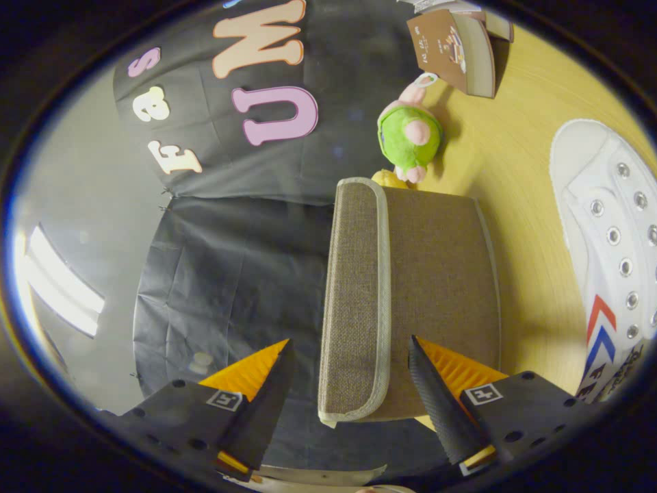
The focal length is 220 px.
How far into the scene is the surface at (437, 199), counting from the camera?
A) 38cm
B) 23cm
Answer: B
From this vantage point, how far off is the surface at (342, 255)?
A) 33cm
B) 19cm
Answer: B
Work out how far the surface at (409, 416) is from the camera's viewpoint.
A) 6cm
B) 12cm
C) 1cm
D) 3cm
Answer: B
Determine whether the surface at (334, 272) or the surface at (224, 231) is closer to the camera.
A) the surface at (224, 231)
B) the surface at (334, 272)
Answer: B
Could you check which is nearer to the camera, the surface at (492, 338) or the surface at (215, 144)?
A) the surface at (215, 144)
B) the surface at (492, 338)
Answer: B
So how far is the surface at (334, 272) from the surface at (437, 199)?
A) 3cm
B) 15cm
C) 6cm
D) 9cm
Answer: B
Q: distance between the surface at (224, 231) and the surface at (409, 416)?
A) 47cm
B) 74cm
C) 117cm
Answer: C
